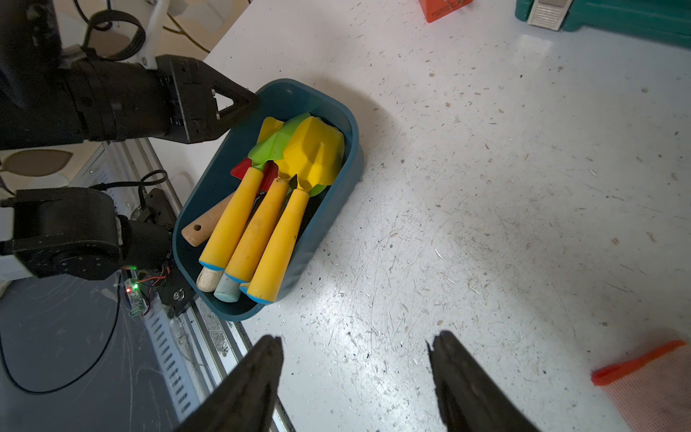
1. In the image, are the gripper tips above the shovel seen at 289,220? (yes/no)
No
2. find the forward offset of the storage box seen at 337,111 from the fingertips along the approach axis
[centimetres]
21.5
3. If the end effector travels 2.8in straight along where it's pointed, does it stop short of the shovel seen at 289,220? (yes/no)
Yes
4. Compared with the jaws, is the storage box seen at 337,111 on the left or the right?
left
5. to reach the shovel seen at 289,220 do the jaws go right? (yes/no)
No
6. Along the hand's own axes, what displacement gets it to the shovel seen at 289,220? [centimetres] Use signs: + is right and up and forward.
[-6.3, -2.8, 15.0]
